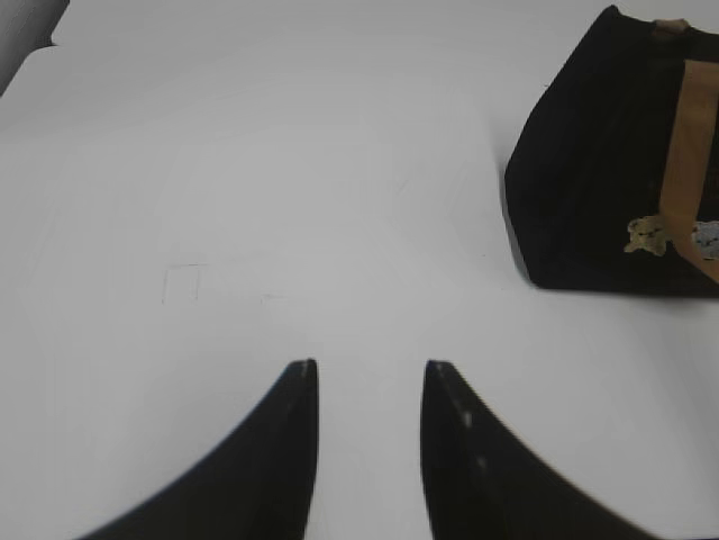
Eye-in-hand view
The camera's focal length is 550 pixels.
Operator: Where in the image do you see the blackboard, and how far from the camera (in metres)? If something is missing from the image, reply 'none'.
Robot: none
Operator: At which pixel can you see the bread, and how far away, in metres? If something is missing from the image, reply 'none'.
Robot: none
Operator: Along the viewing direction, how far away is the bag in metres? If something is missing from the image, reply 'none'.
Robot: 0.288 m
